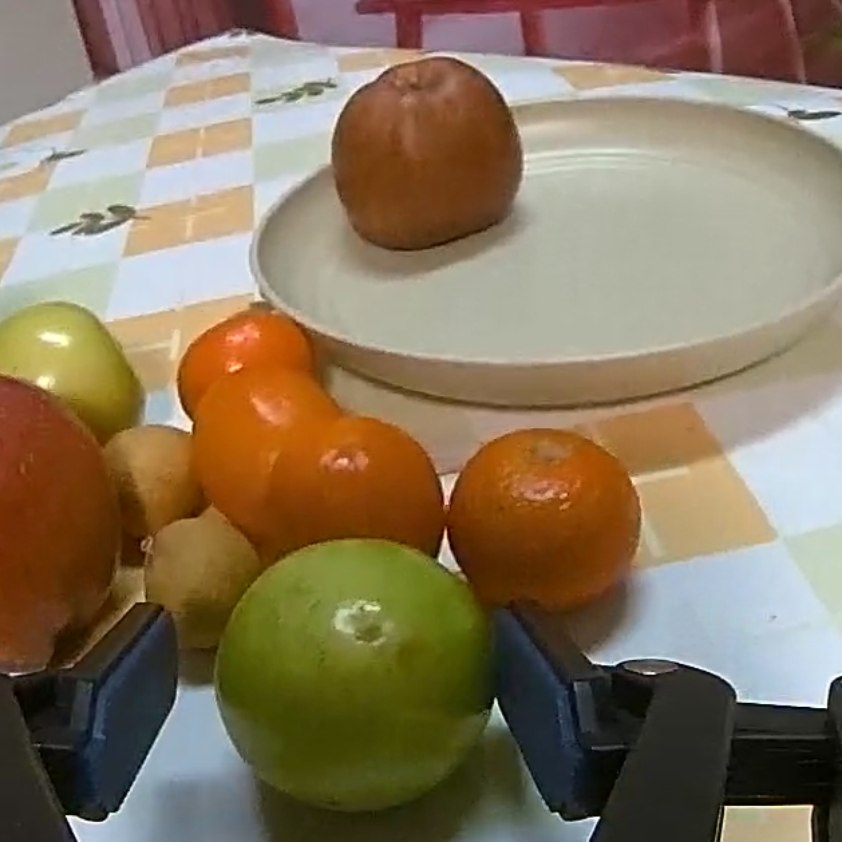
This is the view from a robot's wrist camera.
Query: Which of these two is further from the camera: the plate at pixel <675, 240>, the green fruit at pixel <355, 656>?
Result: the plate
Query: will need to grip the green fruit at pixel <355, 656>, how wide is it
Result: roughly 0.038 metres
Query: For this image, determine the depth of the orange at pixel <541, 512>.
Result: roughly 0.179 metres
